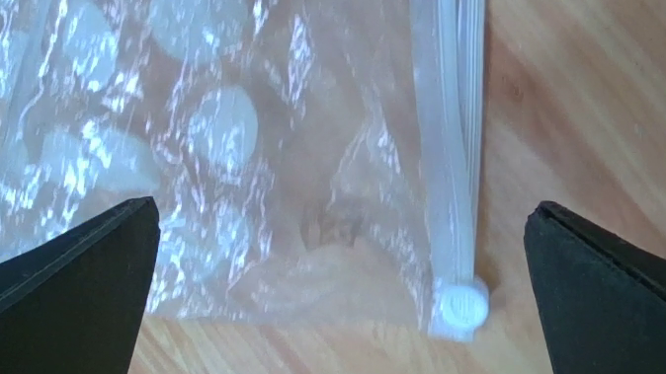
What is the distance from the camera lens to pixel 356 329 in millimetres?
244

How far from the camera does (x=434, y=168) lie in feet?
0.677

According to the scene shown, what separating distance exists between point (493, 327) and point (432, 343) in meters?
0.024

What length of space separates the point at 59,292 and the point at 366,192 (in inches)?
5.16

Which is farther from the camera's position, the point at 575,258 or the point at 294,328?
the point at 294,328

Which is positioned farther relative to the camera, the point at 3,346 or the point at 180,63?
the point at 180,63

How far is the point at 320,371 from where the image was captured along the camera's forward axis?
259 millimetres

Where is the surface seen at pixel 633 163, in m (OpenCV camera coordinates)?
(0.086, -0.007, 0.181)

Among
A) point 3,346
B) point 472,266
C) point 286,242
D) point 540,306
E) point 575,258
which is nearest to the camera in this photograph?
point 3,346

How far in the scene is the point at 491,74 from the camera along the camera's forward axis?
0.187 metres

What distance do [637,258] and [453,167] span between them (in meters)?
0.100

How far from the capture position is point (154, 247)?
15.1cm

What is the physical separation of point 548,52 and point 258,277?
0.140 m

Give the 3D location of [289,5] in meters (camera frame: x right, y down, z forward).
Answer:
(-0.014, -0.059, 0.205)

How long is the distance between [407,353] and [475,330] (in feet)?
0.099

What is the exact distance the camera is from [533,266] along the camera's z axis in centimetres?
14.4

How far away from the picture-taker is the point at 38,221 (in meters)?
0.296

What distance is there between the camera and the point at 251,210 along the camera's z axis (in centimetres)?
24.3

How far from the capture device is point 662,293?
8.9 cm

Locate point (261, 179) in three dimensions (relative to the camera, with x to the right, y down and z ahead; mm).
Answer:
(-26, -3, 236)

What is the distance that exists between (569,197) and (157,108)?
0.496 ft

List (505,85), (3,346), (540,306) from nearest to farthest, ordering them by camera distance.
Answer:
(3,346), (540,306), (505,85)
